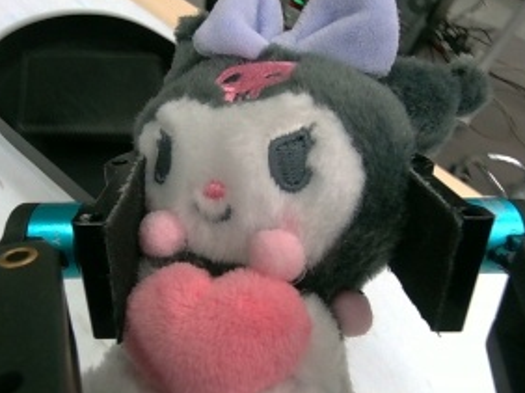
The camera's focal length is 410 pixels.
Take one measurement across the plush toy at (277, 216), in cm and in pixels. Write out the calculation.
Real size: about 6.4 cm
Edge pixels: (146, 164), (386, 259)
Size in pixels = sqrt((386 - 146)^2 + (259 - 164)^2) = 258 px
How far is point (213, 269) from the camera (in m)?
0.095
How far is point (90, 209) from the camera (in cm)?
8.2
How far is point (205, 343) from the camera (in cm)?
7.3
